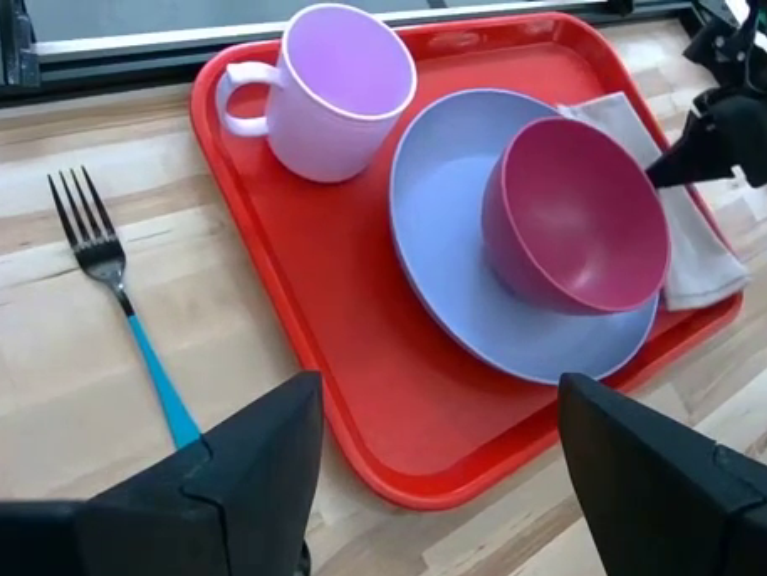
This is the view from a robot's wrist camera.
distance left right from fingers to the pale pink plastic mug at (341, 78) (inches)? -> 2.1 in left to line up with the pale pink plastic mug at (341, 78).
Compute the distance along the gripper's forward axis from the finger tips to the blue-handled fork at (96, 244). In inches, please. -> Estimated 8.8 in.
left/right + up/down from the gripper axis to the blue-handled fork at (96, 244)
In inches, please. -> The sideways and vertical offset from the gripper's axis to the blue-handled fork at (96, 244) is 7.6 in left and 0.8 in down.
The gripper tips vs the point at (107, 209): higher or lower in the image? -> The gripper tips are lower in the image.
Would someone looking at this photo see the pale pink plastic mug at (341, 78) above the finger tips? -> Yes.
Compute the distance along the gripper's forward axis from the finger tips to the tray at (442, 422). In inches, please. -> Approximately 9.3 in.
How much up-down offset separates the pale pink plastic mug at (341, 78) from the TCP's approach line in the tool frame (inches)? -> Just 3.0 in up.
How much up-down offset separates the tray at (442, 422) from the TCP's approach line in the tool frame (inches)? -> The tray at (442, 422) is 6.0 in down.
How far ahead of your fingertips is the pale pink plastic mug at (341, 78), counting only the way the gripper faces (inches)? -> Looks like 12.5 in.
